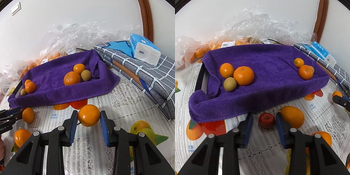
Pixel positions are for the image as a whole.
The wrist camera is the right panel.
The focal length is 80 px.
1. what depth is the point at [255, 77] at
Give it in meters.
0.181 meters.
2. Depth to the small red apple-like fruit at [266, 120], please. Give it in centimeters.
10.5 centimeters.
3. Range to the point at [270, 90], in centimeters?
11.5 centimeters.
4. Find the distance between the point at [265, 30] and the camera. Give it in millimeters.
332 millimeters.
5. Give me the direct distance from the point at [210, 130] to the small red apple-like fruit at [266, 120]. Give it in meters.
0.088 meters.
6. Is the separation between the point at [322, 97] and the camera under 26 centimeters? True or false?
True.
